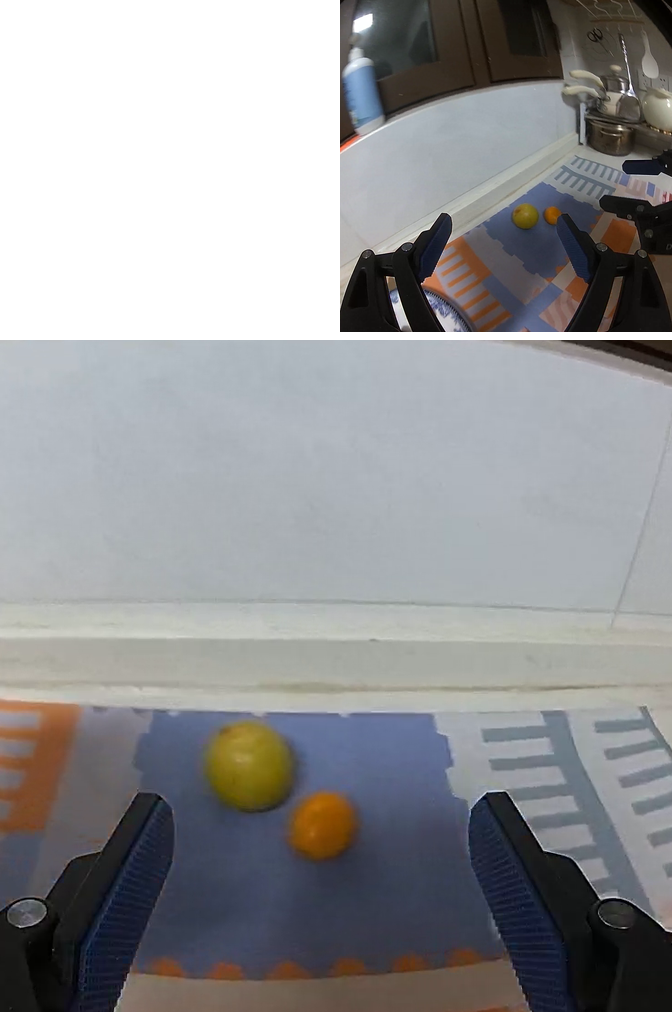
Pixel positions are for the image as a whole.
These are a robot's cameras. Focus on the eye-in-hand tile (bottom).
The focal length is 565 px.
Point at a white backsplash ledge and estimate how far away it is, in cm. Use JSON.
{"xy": [269, 653], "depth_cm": 38.0}
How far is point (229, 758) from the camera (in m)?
0.286
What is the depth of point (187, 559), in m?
0.353
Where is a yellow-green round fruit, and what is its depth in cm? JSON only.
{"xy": [250, 766], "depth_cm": 28.4}
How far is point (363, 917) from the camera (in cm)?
25.4
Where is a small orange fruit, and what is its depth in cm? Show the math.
Pixel: (323, 823)
Endpoints: (290, 818), (354, 834)
Apparent size = sqrt((354 - 290)**2 + (834 - 818)**2) = 66 px
Physical size ~ 3.3 cm
Distance from the camera = focal length * physical size / apparent size = 565 * 3.3 / 66 = 28.2 cm
